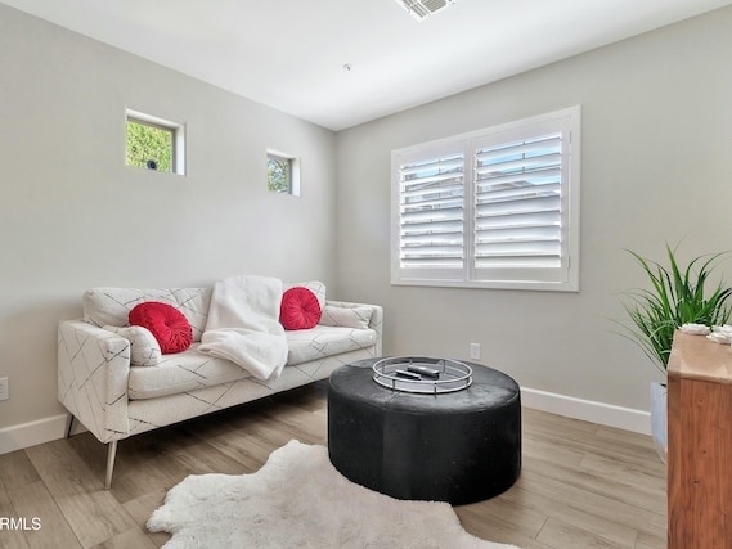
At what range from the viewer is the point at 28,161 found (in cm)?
217

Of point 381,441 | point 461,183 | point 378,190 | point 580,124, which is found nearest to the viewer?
point 381,441

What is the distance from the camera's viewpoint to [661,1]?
2105mm

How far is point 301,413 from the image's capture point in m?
2.68

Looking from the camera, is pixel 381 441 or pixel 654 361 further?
pixel 654 361

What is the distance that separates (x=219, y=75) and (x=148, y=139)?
718 mm

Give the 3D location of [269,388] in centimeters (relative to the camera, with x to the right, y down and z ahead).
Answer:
(-61, 73, 242)

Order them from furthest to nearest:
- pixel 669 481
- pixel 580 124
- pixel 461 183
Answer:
pixel 461 183, pixel 580 124, pixel 669 481

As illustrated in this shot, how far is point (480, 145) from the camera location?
3033 mm

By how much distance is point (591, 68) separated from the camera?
8.43ft

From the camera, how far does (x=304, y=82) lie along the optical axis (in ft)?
9.88

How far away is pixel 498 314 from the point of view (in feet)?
9.72

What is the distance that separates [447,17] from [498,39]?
424mm

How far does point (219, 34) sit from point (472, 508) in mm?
2927

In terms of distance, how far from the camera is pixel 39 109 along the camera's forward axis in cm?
220

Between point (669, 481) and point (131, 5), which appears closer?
point (669, 481)

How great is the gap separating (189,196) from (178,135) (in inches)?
18.5

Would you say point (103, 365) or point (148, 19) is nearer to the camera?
point (103, 365)

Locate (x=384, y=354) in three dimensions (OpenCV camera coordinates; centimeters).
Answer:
(17, 76, 365)

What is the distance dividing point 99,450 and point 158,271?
1178mm

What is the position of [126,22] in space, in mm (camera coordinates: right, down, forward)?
(-1424, -1498, 2251)

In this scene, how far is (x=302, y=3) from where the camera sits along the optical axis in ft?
6.90

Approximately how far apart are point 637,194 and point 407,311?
191 cm
